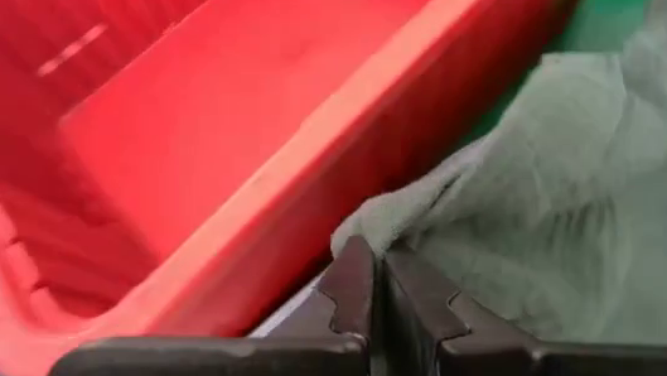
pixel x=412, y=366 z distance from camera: 0.07 meters
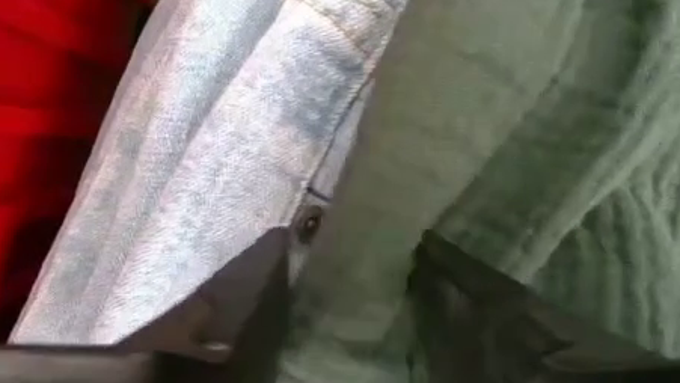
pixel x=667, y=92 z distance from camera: 0.10 meters
